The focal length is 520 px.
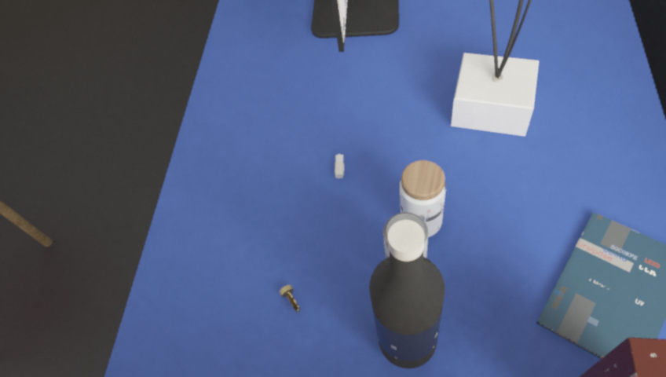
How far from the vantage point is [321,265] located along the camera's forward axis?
754 mm

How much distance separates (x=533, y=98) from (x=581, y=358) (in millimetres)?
370

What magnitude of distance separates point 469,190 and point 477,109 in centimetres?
12.7

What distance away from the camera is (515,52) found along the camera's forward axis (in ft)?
3.029

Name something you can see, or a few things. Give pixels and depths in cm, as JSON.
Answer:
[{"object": "bolt", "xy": [287, 294], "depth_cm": 72.3}, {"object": "plug", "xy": [339, 166], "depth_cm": 82.5}, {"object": "jar", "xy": [423, 192], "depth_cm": 65.7}, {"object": "bottle", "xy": [407, 298], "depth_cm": 48.7}]

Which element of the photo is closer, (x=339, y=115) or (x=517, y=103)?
(x=517, y=103)

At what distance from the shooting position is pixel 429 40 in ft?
3.165

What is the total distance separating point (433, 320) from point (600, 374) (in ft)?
0.576

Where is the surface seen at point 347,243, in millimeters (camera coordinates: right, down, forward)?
(21, 81, 767)

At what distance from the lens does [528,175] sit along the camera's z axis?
0.789 metres

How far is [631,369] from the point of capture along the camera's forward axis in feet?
1.481

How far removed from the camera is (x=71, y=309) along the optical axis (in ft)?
5.181

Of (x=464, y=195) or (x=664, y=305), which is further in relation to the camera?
(x=464, y=195)

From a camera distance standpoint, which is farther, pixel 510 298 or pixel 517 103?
pixel 517 103

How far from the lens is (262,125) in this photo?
0.907 meters

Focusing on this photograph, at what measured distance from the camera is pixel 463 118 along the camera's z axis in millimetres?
830

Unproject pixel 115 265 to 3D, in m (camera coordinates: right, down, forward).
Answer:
(-0.686, 0.241, 1.643)

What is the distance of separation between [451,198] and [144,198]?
4.187 feet
